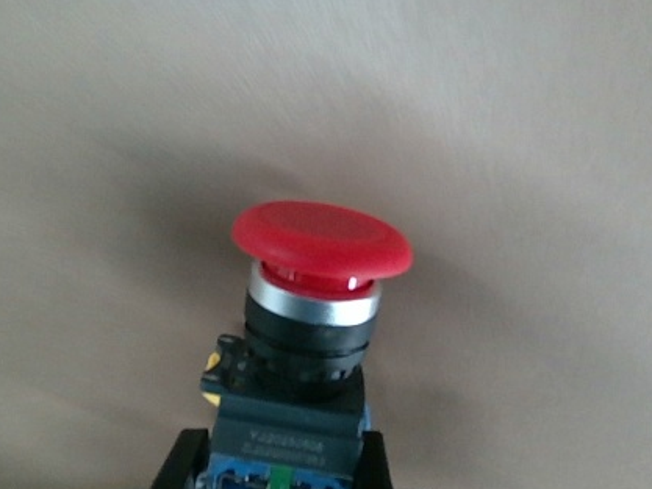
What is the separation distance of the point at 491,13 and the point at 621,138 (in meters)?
0.048

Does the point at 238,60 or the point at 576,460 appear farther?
the point at 576,460

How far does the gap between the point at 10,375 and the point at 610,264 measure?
17.5 centimetres

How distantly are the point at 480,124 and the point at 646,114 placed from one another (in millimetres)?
44

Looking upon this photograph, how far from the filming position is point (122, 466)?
0.183 m

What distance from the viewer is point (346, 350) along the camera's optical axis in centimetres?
13.3

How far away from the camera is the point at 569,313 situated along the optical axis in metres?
0.171

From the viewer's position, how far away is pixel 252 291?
0.435ft

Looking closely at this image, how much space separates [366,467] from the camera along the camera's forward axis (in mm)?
137

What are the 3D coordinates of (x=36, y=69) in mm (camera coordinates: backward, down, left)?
(-156, -45, 75)

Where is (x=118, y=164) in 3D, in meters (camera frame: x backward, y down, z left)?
(-0.161, -0.021, 0.056)

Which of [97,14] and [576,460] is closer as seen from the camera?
[97,14]

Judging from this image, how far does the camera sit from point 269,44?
15.4 cm

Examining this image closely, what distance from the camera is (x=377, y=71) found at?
15.6cm

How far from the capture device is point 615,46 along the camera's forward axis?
154 millimetres

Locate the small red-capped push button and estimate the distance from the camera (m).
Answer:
(316, 327), 0.128 m

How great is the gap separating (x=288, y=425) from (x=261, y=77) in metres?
0.087
